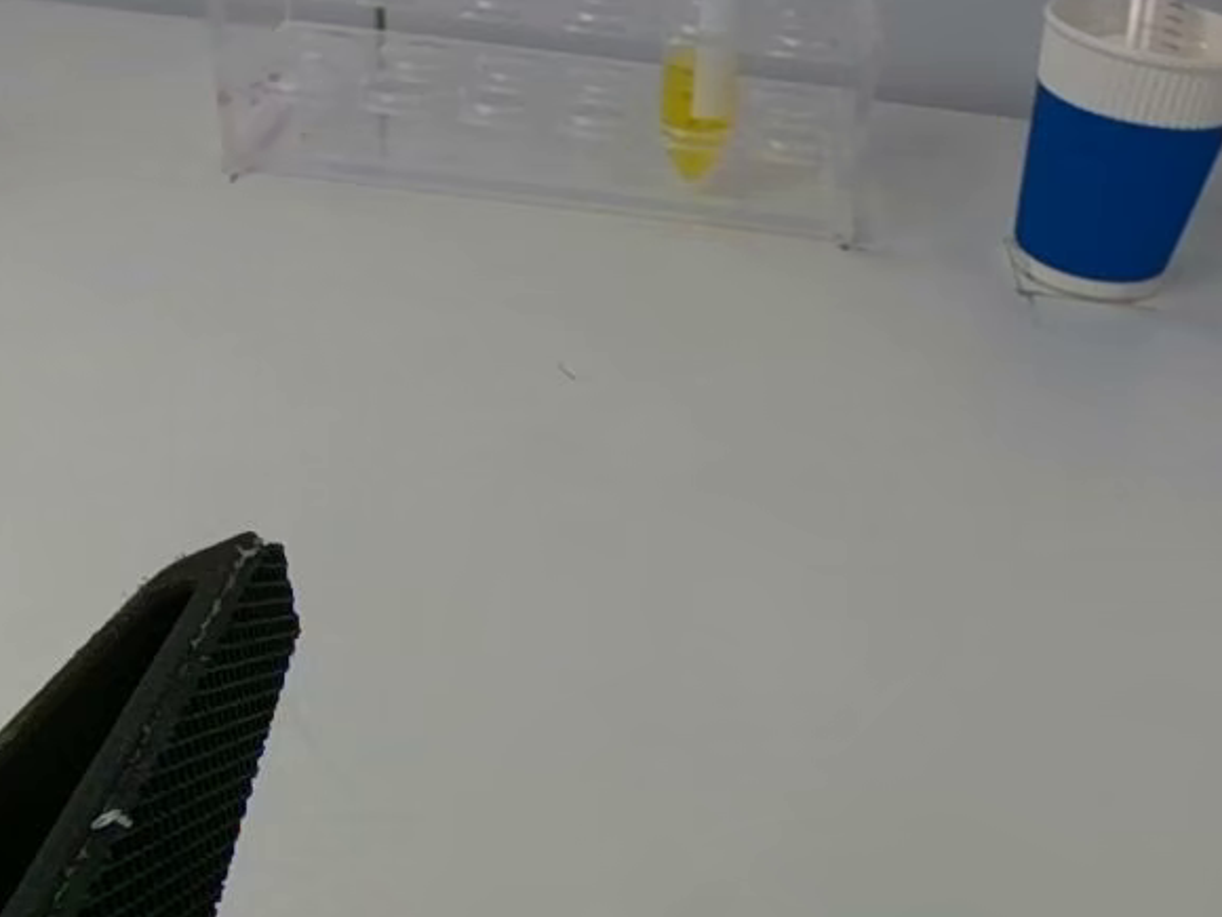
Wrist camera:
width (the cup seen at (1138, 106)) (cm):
6
